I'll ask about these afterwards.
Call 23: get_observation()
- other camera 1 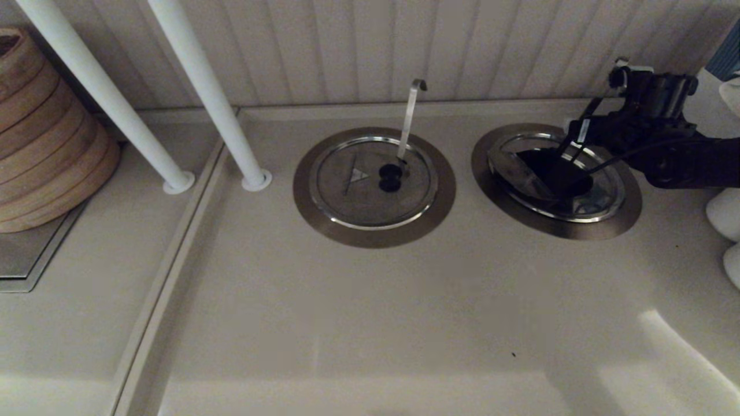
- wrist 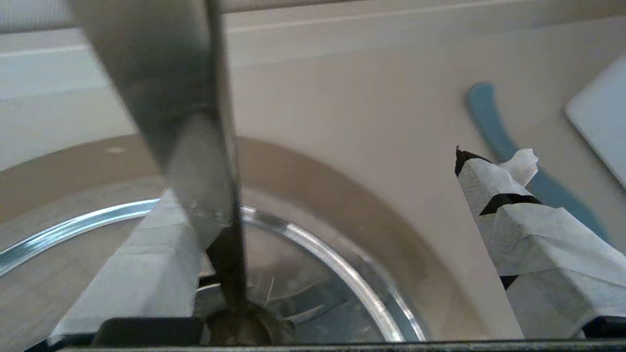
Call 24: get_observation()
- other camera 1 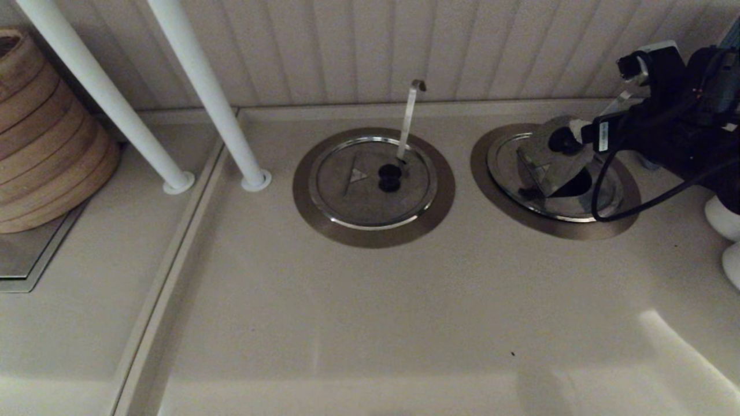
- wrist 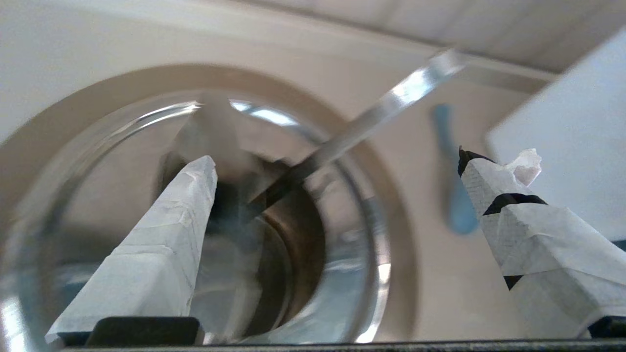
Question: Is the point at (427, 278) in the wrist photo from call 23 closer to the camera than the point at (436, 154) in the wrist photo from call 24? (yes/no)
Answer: Yes.

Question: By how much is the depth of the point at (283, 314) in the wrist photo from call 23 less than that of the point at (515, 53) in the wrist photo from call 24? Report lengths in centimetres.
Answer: 23.9 cm.

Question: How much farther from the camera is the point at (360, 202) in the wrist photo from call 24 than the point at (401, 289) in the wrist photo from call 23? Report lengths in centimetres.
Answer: 12.0 cm.

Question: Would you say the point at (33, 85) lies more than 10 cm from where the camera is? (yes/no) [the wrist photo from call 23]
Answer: Yes.

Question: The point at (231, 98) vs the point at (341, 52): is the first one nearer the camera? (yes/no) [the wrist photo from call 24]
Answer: Yes.

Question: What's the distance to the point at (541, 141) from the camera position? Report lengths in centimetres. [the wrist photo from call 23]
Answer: About 21.1 cm.

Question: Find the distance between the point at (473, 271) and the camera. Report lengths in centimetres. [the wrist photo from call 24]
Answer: About 28.8 cm.

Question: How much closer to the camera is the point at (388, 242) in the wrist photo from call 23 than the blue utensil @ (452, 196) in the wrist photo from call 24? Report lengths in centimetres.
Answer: 14.7 cm.

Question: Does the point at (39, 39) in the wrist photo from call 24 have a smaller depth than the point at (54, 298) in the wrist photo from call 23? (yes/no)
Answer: No.

